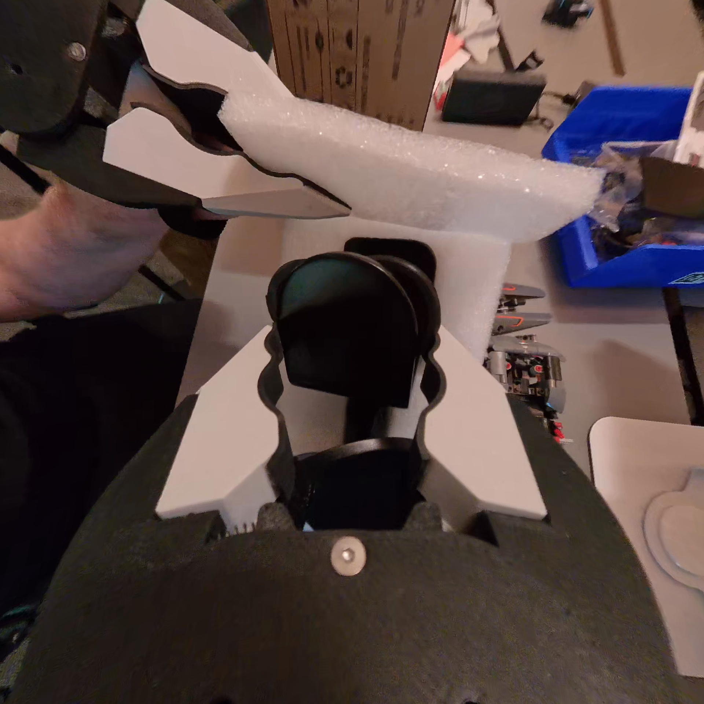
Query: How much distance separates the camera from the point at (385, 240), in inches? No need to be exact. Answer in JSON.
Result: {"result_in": 6}
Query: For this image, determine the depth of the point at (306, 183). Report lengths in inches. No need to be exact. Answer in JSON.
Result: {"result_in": 5}
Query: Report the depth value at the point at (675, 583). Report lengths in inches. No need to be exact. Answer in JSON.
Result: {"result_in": 11}
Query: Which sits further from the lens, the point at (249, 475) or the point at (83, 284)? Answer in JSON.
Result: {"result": "point at (83, 284)"}
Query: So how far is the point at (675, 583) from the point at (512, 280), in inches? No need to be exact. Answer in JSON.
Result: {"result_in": 14}
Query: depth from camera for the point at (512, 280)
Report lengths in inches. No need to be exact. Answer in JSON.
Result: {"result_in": 15}
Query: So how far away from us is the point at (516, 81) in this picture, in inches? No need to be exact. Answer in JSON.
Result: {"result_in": 16}
